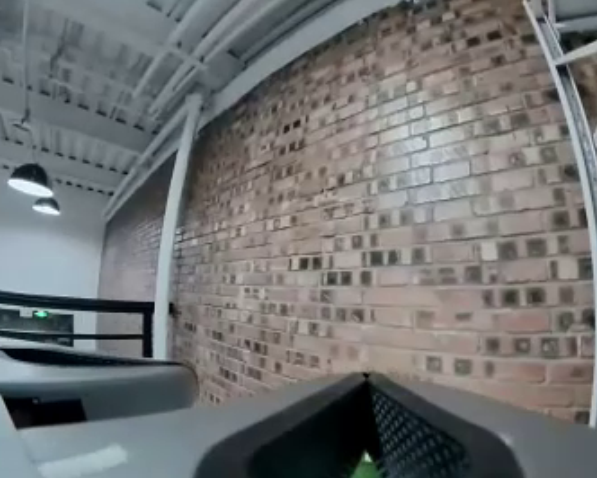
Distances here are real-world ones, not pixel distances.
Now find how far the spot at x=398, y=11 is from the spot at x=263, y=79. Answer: 0.94 metres
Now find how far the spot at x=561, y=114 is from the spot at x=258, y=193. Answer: 1.26 metres
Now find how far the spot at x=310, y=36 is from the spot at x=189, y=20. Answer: 0.75 metres
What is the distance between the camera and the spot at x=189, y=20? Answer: 1.40 metres
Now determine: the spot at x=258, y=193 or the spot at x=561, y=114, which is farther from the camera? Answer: The spot at x=258, y=193
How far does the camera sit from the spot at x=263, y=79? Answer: 1.61 metres
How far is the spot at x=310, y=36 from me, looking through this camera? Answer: 1.35 metres
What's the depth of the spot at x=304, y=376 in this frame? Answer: 0.96 metres
